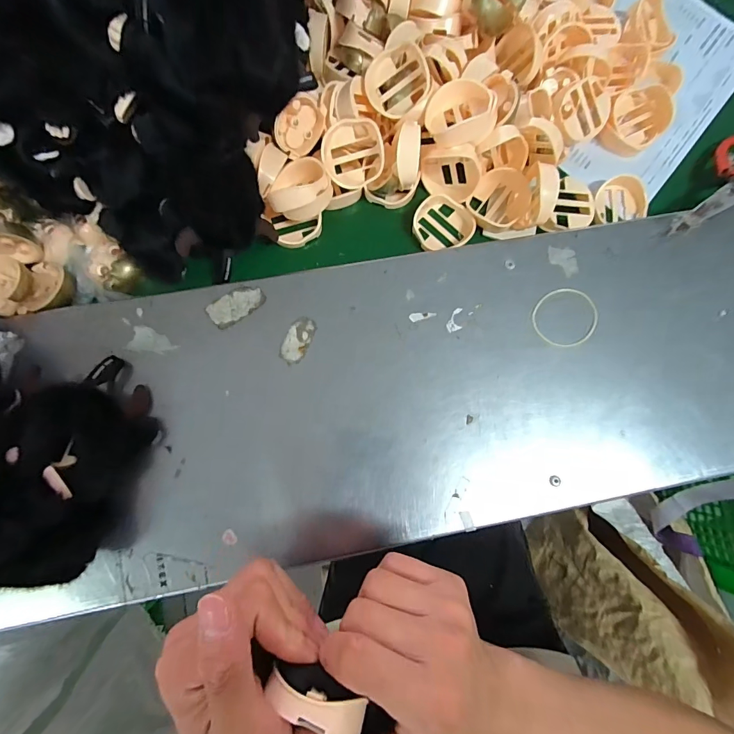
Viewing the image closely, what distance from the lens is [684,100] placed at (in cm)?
42.4

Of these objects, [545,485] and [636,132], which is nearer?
[545,485]

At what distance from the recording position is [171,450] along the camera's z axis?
1.017ft

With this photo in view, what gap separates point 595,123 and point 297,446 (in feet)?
1.40

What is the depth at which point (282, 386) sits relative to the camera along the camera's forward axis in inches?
12.78

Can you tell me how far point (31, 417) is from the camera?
0.890 feet

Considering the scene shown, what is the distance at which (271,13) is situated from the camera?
0.27m

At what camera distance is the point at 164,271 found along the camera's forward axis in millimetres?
345

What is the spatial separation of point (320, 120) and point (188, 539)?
0.37 metres

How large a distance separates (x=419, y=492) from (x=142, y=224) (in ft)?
1.02

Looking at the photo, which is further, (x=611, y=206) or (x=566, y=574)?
(x=566, y=574)

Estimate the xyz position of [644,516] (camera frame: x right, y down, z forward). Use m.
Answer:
(0.441, 0.238, 0.617)

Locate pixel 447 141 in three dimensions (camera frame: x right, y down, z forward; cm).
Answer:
(7.0, -19.5, 33.6)

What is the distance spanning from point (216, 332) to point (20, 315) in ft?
0.55

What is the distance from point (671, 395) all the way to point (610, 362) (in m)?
0.06

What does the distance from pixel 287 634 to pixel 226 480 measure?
14.2 centimetres

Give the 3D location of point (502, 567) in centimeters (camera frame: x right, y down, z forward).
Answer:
(13.5, 20.0, 38.7)

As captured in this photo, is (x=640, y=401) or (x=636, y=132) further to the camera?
(x=636, y=132)

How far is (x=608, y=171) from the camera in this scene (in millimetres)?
407

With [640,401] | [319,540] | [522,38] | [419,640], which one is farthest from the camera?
[522,38]

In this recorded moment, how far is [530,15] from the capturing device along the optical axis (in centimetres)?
36.6

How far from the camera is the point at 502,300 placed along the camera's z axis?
347 millimetres

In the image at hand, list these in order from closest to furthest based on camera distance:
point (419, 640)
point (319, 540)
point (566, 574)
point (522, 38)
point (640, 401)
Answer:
point (419, 640), point (319, 540), point (640, 401), point (522, 38), point (566, 574)
